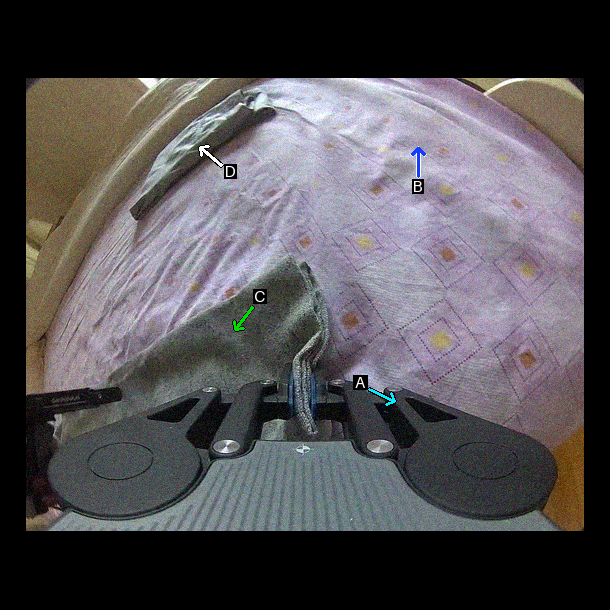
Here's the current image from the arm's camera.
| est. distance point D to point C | 14.6 inches |
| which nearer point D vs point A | point A |
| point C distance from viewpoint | 7.8 inches |
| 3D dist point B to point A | 9.0 inches |
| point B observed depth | 7.6 inches |
